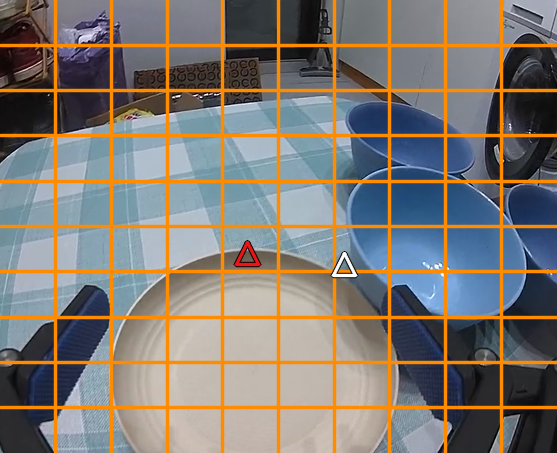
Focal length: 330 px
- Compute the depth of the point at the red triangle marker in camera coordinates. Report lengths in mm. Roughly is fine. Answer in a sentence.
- The scene depth at the point at the red triangle marker is 266 millimetres.
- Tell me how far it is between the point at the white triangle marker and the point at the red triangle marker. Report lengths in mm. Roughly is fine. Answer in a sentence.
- The straight-line distance between the point at the white triangle marker and the point at the red triangle marker is 111 millimetres.
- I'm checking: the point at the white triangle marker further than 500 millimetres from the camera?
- no
